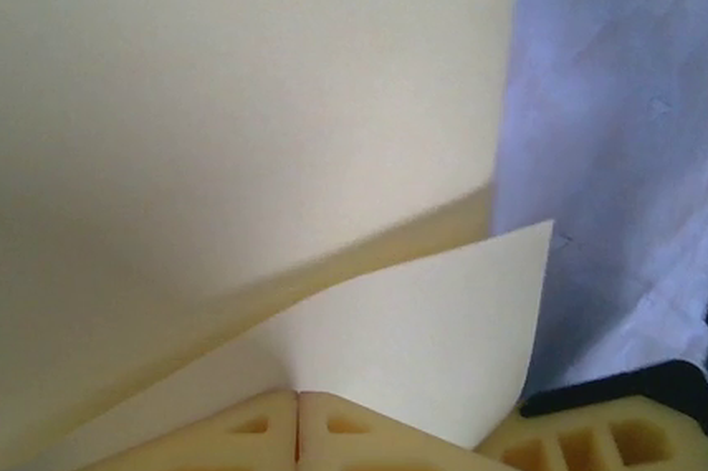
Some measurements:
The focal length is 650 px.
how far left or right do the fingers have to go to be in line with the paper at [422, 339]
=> 2.3 cm to the right or so.
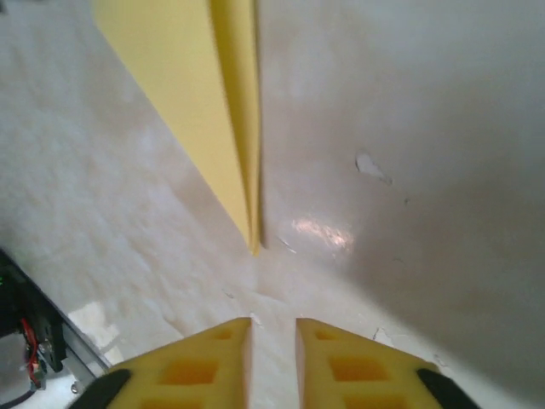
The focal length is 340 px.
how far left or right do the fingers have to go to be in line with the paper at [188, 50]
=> 3.2 cm to the left or so.
